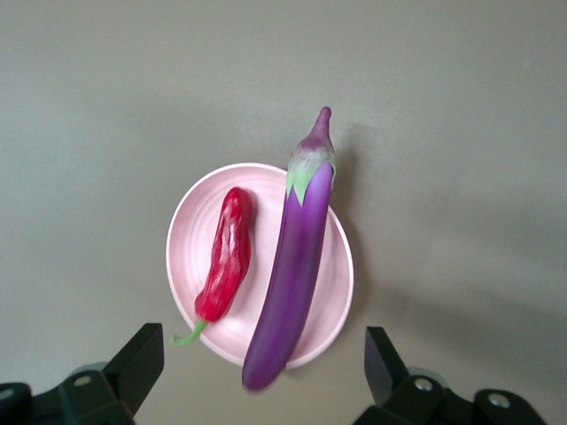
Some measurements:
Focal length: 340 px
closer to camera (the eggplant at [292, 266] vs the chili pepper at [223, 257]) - the eggplant
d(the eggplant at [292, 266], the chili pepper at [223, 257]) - 9 cm
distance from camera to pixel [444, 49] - 27 cm
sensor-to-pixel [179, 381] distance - 41 cm
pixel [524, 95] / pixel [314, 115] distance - 16 cm
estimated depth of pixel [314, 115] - 32 cm
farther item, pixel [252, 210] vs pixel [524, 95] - pixel [252, 210]
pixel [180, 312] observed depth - 40 cm
